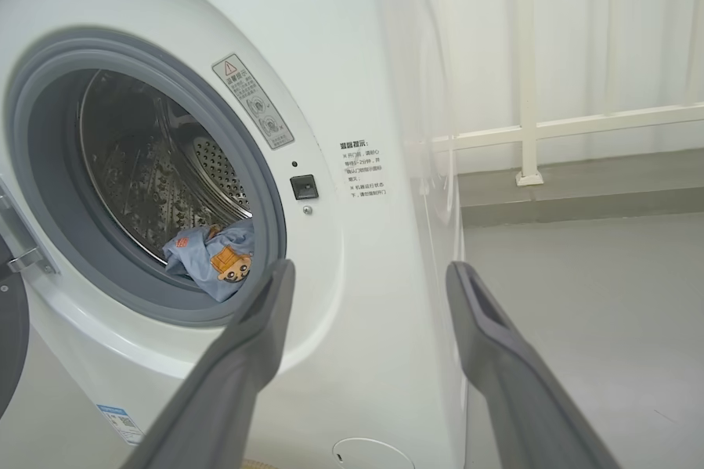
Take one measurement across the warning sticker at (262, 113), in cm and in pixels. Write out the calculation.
Physical span ≈ 8.2 cm
Opposite edges: (223, 60), (285, 144)
Span in the image = √((285 − 223)² + (144 − 60)²) = 104 px
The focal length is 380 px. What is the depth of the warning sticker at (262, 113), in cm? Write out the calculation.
Distance = focal length × physical span ÷ span in the image = 380 × 8.2 ÷ 104 = 30.0 cm
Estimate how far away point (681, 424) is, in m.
0.510
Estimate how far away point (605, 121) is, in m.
0.934
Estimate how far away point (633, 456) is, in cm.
49.1
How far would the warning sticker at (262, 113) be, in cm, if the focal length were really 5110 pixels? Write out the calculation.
Distance = focal length × physical span ÷ span in the image = 5110 × 8.2 ÷ 104 = 402.9 cm
